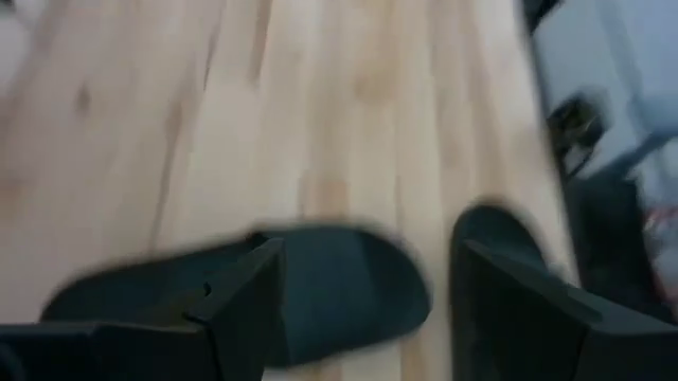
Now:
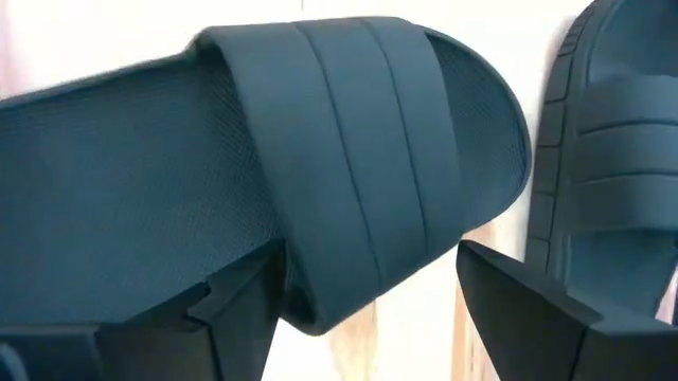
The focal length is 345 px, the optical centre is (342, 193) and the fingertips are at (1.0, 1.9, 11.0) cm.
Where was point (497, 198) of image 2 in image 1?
[410, 322]
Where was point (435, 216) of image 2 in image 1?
[356, 319]
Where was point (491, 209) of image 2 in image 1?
[405, 327]
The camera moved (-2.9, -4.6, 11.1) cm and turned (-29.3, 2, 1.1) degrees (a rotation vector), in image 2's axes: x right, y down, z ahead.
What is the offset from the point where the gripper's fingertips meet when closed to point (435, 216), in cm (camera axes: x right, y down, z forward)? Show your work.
Same point in image 1: (356, 319)
Lens distortion: small
With the camera's turn undone = (356, 319) rotated by (29.3, -2, -1.1) degrees = (344, 137)
Shift in x = 344 - 435 = -91 px
Pixels from centre = 344 - 342 = 2 px
Depth = (focal length * move right - pixels from centre * move ahead) / shift = (345 * (-2.9) - 2 * 11.1) / (-91) = (-1000.5 - 22.2) / (-91) = -1022.7 / (-91) = 11.2 cm
Right of the camera = (x - centre x) * depth / focal length = (435 - 342) * 11.2 / 345 = 3.0 cm
Down from the camera = (y - centre y) * depth / focal length = (216 - 193) * 11.2 / 345 = 0.7 cm
From the fingertips = (right, down, depth) - fingertips = (3.0, 0.7, 11.2) - (1.0, 1.9, 11.0) = (2.0, -1.2, 0.2) cm
Between the fingers? maybe
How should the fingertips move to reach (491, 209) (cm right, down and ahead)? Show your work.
Same point in image 1: (405, 327)
Lens distortion: small
With the camera's turn undone = (405, 327) rotated by (29.3, -2, -1.1) degrees = (390, 143)
Shift in x = 390 - 491 = -101 px
Pixels from centre = 390 - 342 = 48 px
Depth = (focal length * move right - pixels from centre * move ahead) / shift = (345 * (-2.9) - 48 * 11.1) / (-101) = (-1000.5 - 532.8) / (-101) = -1533.3 / (-101) = 15.2 cm
Right of the camera = (x - centre x) * depth / focal length = (491 - 342) * 15.2 / 345 = 6.6 cm
Down from the camera = (y - centre y) * depth / focal length = (209 - 193) * 15.2 / 345 = 0.7 cm
From the fingertips = (right, down, depth) - fingertips = (6.6, 0.7, 15.2) - (1.0, 1.9, 11.0) = (5.6, -1.2, 4.2) cm
Between the fingers? no
